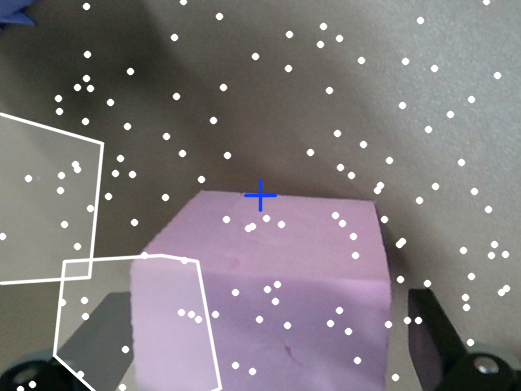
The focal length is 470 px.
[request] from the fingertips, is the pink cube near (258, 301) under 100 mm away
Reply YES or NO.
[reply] YES
